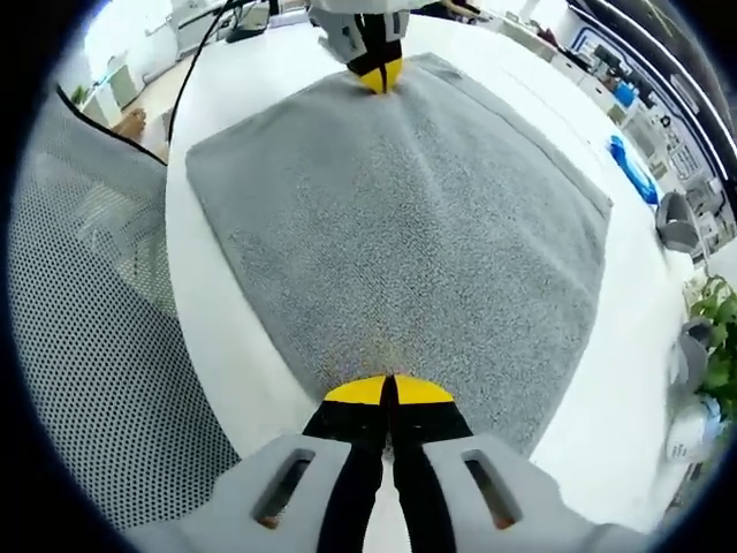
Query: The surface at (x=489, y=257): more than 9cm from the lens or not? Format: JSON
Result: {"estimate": true}
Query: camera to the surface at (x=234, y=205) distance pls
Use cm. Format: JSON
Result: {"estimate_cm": 14.5}
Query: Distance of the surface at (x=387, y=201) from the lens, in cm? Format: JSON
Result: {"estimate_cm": 15.6}
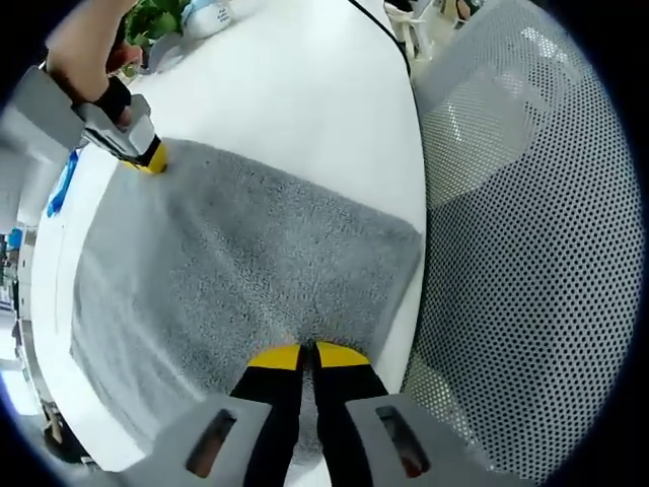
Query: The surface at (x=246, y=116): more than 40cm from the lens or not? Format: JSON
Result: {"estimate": false}
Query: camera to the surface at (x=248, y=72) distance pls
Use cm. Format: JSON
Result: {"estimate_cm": 19.6}
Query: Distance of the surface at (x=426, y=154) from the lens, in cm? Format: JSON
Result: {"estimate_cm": 15.3}
